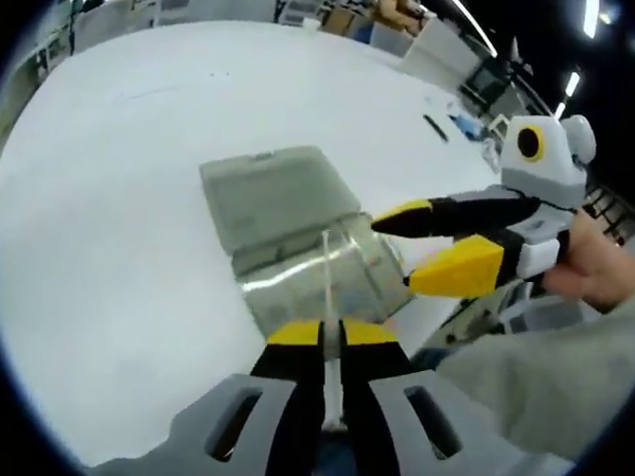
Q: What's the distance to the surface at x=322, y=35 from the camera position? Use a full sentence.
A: Seen from the camera, the surface at x=322, y=35 lies at a depth of 73 cm.
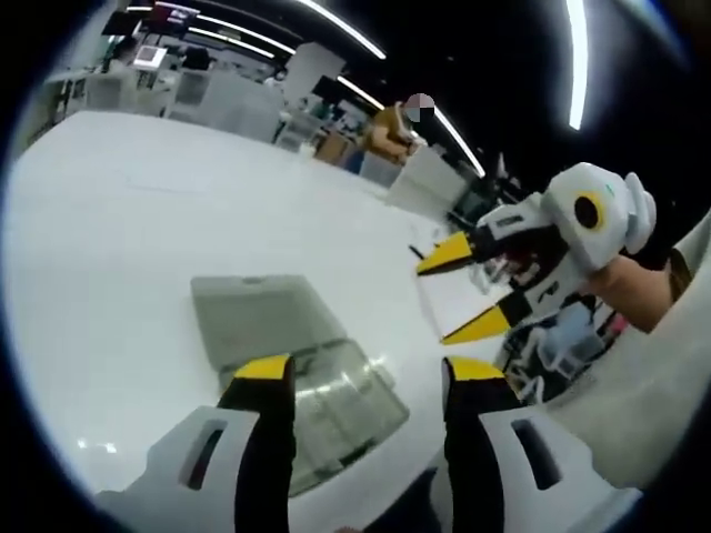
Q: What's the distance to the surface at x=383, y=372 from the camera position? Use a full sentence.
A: Seen from the camera, the surface at x=383, y=372 lies at a depth of 31 cm.
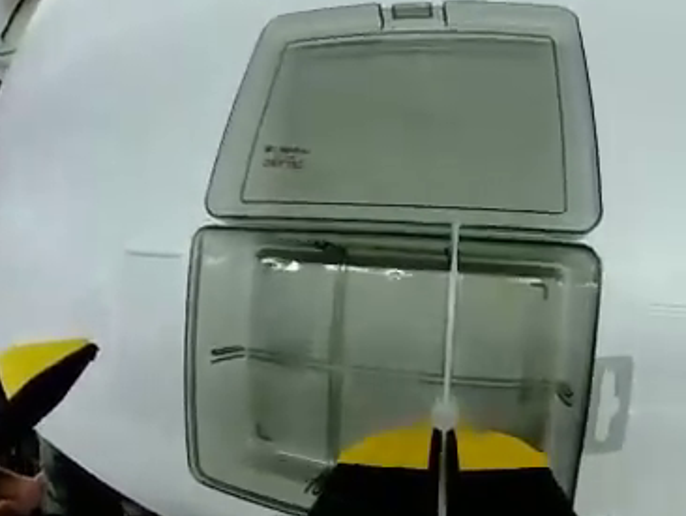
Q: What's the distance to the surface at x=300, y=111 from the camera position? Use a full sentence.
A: Seen from the camera, the surface at x=300, y=111 lies at a depth of 19 cm.
